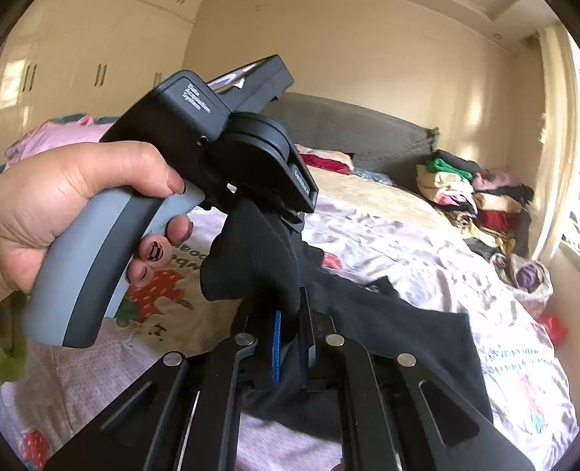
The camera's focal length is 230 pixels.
The spot at x=274, y=309 is at a depth of 9.9 cm.
Measured point to point, the spot at x=478, y=278 and the spot at x=326, y=61 are 229.4 cm apart.
The spot at x=417, y=82 appears at a camera distance of 165.6 cm.
The distance of the spot at x=281, y=170 from the spot at x=445, y=138 is about 244.7 cm.
Of the spot at x=445, y=138 and the spot at x=281, y=170, the one farther from the camera is the spot at x=445, y=138.
Comparing the spot at x=380, y=350 with the spot at x=326, y=61, the object at greater depth is the spot at x=326, y=61.
